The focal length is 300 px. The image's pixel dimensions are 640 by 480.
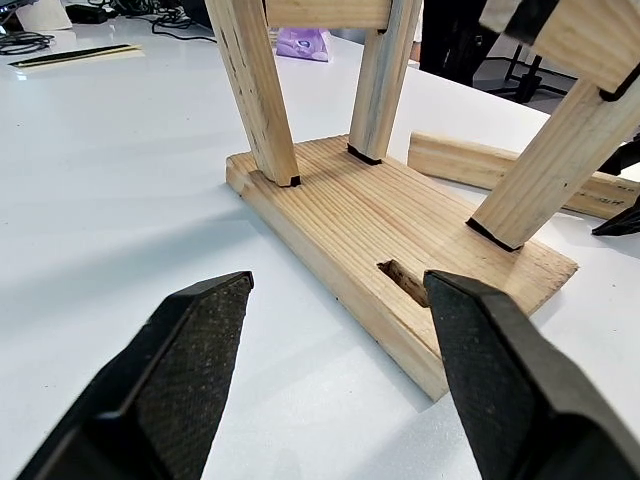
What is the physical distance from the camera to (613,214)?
29.0 cm

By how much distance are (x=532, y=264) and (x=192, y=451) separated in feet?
0.700

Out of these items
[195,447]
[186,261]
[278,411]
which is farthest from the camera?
[186,261]

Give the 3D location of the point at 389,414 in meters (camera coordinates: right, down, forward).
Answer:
(0.029, 0.073, 0.141)

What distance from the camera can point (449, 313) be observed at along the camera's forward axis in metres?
0.081

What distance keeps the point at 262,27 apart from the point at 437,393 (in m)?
0.215

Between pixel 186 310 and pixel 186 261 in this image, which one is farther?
pixel 186 261

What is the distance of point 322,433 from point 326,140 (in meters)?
0.260

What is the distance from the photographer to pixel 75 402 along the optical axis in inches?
2.01

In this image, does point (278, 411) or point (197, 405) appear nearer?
point (197, 405)

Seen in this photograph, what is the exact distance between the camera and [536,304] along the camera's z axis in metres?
0.165

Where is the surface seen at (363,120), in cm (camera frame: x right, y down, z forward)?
(3.1, -11.9, 26.1)

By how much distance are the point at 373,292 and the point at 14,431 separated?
0.166 meters

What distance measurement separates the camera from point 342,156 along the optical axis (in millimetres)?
283

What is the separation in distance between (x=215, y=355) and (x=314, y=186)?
182 millimetres

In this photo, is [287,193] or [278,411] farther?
[287,193]

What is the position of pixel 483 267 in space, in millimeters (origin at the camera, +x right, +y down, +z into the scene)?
(98, 6, 190)

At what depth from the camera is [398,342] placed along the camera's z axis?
0.504 ft

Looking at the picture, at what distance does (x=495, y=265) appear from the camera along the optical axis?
0.194 meters

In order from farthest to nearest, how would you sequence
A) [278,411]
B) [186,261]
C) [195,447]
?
1. [186,261]
2. [278,411]
3. [195,447]

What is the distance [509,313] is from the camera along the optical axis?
0.064 metres

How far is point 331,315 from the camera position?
0.180m

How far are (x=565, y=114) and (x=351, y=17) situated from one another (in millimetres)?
138
